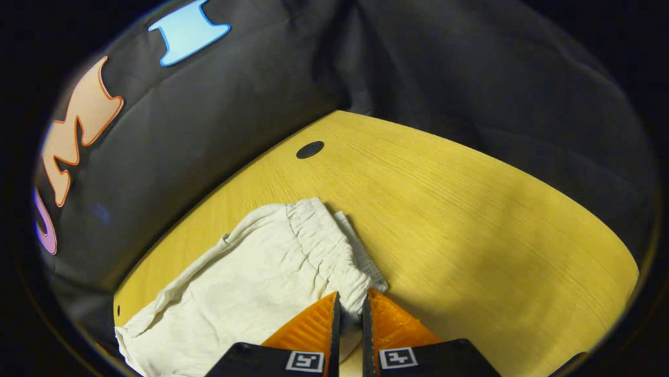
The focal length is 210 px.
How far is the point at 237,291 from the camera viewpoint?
17.1 centimetres

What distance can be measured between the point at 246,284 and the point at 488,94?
0.59 metres

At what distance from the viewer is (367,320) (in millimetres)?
86

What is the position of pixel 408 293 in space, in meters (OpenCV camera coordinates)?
(0.053, 0.086, 0.126)

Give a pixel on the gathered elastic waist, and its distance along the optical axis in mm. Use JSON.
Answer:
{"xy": [327, 247], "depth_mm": 165}

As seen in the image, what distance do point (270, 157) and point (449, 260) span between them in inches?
16.06

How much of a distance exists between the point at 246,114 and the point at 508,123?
60.9 centimetres

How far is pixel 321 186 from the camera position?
0.891 feet

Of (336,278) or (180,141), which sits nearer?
(336,278)

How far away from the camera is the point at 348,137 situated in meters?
0.36

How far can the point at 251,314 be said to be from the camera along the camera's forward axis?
0.14m

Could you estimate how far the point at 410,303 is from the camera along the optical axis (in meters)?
0.12

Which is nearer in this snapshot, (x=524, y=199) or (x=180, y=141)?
(x=524, y=199)

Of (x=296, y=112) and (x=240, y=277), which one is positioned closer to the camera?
(x=240, y=277)

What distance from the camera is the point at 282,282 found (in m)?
0.16

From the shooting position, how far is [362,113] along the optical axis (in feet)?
1.91

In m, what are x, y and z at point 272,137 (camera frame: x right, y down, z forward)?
(-0.155, -0.146, 0.492)

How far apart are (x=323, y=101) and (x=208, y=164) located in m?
0.34
